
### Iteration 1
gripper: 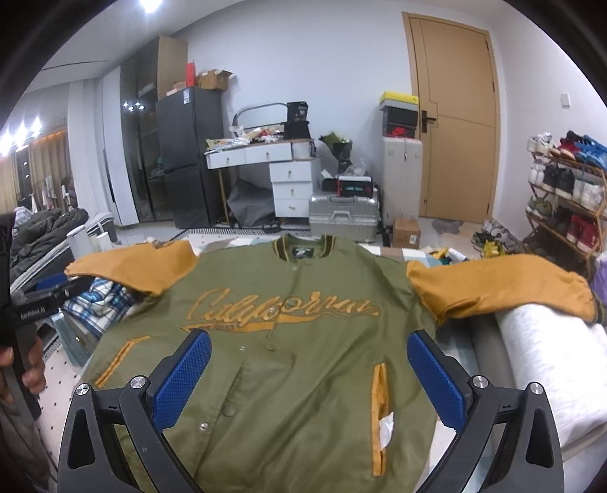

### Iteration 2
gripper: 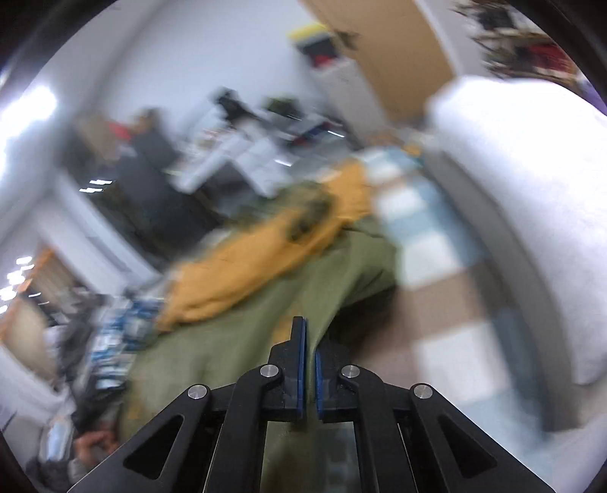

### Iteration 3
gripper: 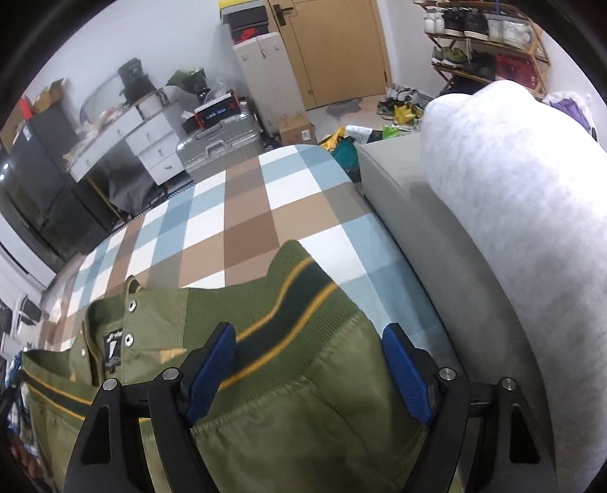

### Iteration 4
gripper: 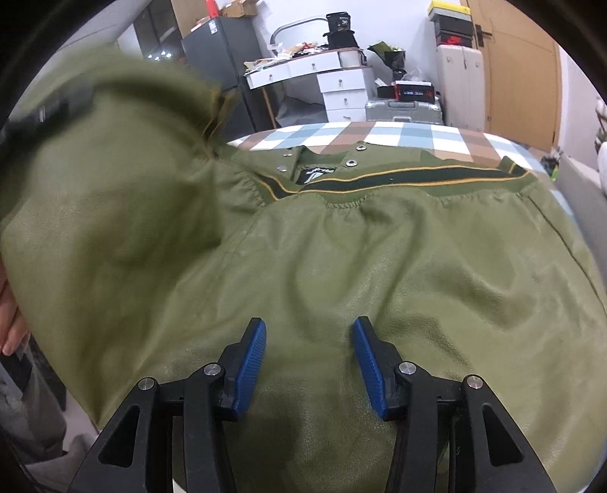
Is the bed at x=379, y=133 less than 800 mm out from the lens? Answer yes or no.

yes

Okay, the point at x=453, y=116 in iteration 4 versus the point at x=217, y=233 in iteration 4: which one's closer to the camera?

the point at x=217, y=233 in iteration 4

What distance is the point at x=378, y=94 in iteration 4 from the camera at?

1174 mm

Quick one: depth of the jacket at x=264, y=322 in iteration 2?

256 mm

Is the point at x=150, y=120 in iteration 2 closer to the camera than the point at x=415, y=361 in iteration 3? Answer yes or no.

no

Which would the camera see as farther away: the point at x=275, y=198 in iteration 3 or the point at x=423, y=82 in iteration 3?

the point at x=423, y=82 in iteration 3

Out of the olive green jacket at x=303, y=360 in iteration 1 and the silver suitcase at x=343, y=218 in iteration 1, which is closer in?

the olive green jacket

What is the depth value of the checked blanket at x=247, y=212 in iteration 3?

276 mm

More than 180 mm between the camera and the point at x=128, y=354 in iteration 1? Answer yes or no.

yes

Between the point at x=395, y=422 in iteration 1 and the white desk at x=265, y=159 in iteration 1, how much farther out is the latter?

1476 mm

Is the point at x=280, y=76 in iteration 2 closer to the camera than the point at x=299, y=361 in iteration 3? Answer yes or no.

no

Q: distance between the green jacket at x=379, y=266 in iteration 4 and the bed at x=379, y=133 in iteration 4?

369 mm

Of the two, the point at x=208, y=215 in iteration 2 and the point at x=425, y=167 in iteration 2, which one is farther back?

the point at x=208, y=215 in iteration 2

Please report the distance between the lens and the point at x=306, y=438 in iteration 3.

102 mm

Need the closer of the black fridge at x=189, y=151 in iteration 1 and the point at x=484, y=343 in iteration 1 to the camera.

the point at x=484, y=343 in iteration 1

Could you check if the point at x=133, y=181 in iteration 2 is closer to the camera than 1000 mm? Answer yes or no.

no

